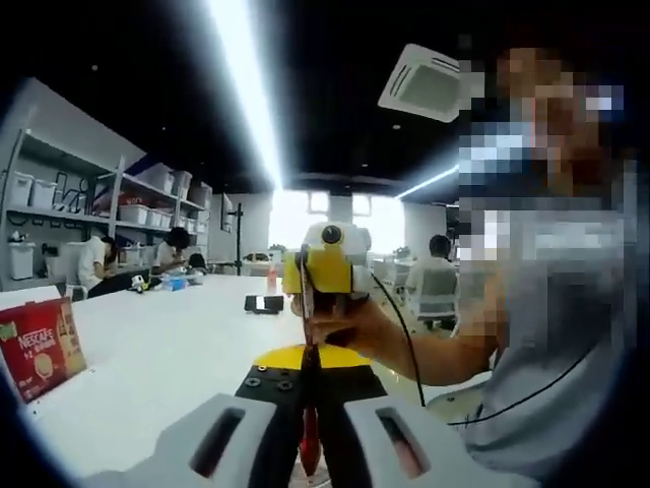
Query: From where the camera stands, is the surface at (274,126) or the surface at (294,106) closer? Reply in plain English.
Result: I'd say the surface at (294,106).
Query: Guess how far the surface at (373,178) is from the lens. Reply in plain English.
Result: Approximately 4.5 meters.
Query: Which has the larger distance to the camera, the surface at (467,394) or the surface at (445,369)? Reply in plain English.
Result: The more distant is the surface at (467,394).
Query: How far does the surface at (250,202) lie from the point of view of this shot? Reply in plain English.
Result: Roughly 5.2 meters from the viewpoint.
Query: depth from camera for the surface at (408,127)
Reply in plain English.
Result: Its depth is about 2.3 meters.
Query: I need the actual distance from the surface at (294,106) to the surface at (467,394), not the on-screen one. Reply in plain English.
Result: It's about 2.8 meters.
